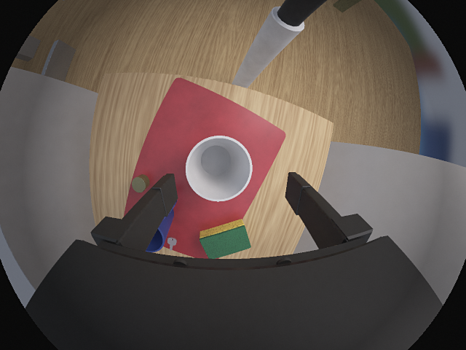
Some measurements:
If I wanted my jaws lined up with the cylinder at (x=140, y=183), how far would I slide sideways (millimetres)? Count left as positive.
165
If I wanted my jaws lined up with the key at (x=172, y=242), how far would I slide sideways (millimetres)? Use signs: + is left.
134
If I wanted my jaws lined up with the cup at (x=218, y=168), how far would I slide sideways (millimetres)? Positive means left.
23
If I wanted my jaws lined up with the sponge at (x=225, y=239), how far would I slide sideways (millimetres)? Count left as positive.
12
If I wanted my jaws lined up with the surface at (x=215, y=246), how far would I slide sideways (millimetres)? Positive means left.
32
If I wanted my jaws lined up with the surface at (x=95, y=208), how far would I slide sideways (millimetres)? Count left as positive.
330
